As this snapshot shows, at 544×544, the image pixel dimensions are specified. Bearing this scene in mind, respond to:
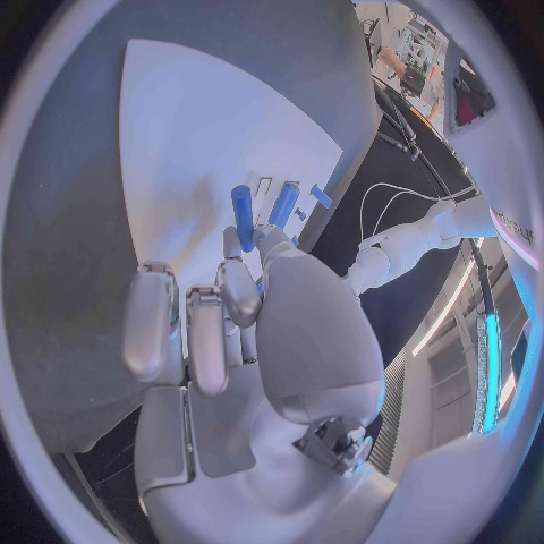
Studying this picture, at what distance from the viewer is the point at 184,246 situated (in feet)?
0.425

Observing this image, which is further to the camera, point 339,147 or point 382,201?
point 382,201

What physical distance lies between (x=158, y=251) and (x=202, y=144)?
2.99 inches

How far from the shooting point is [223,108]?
0.258 feet

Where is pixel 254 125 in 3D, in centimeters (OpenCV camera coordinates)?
(-1.0, -9.7, 10.5)

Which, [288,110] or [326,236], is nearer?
[288,110]

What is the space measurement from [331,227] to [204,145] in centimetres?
77.0

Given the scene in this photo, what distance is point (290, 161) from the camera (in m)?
0.173

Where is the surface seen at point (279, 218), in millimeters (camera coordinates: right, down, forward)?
(16, -53, 185)

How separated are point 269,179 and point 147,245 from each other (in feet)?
0.403

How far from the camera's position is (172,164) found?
0.078m

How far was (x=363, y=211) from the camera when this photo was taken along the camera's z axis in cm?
62.8

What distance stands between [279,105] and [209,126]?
0.071 metres

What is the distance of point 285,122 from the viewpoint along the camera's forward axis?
125mm

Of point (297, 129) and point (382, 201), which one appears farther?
point (382, 201)

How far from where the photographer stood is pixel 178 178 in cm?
8.7

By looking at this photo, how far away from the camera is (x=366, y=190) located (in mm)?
595
